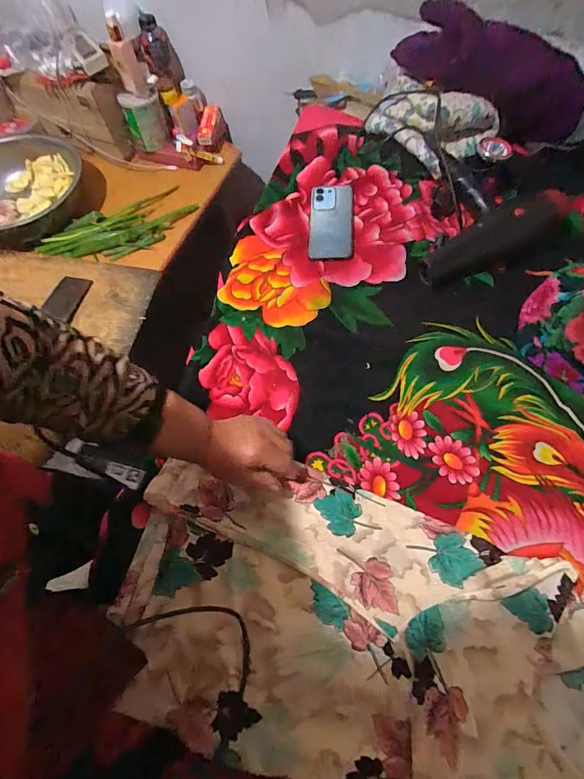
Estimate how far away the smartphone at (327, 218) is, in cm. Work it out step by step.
Opposite edges: (330, 185), (330, 260)
Real span across the line of sight ≈ 13.4 cm
Apparent span = 260 - 185 = 75 px
Focal length ≈ 380 px
Distance = focal length · real span / apparent span = 380 · 13.4 / 75 = 67.9 cm
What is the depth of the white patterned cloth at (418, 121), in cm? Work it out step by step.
Opposite edges: (386, 87), (477, 152)
Real span across the line of sight ≈ 20.4 cm
Apparent span = √((477 - 386)² + (152 - 87)²) = 112 px
Distance = focal length · real span / apparent span = 380 · 20.4 / 112 = 69.2 cm
